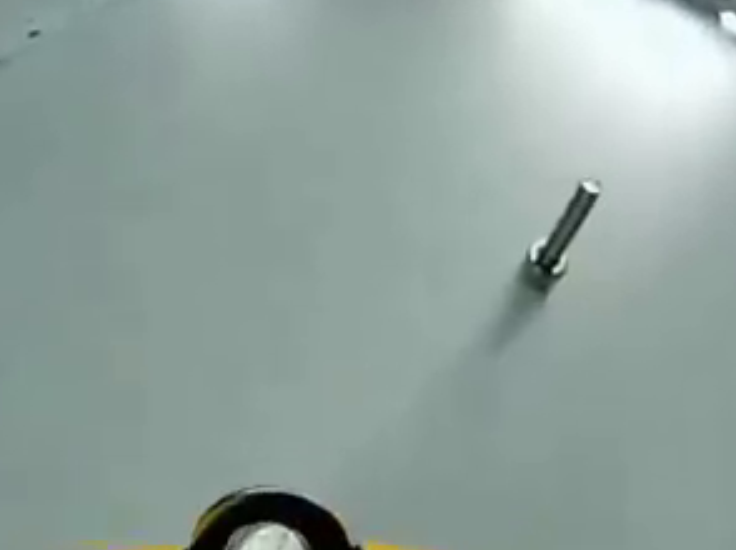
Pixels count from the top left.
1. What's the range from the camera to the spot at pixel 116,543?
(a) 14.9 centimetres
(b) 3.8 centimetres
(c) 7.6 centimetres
(a) 14.9 centimetres
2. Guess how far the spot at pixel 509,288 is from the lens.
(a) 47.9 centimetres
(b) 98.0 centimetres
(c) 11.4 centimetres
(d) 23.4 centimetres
(d) 23.4 centimetres
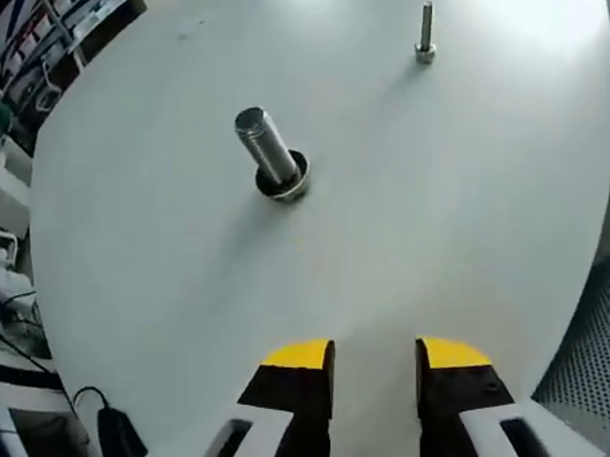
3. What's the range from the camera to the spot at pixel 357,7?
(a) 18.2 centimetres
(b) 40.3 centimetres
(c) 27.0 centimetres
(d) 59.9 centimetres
(c) 27.0 centimetres
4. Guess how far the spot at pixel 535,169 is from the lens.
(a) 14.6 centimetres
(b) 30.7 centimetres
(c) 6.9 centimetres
(a) 14.6 centimetres
